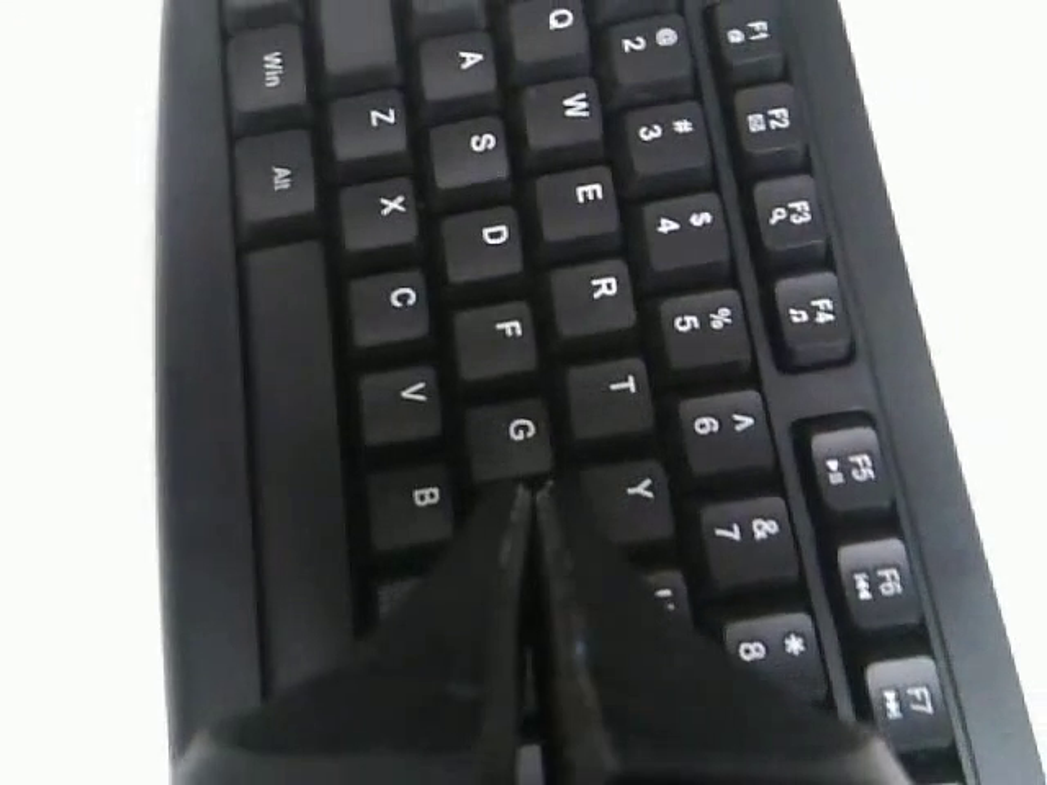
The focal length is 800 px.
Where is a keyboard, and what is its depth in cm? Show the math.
Location: (485, 241)
Endpoints: (159, 392), (938, 392)
Size in pixels = 938 - 159 = 779 px
Real size ≈ 14.3 cm
Distance = focal length · real size / size in pixels = 800 · 14.3 / 779 = 14.7 cm
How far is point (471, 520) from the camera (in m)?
0.101
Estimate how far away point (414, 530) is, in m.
0.141
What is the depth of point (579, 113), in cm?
15.5
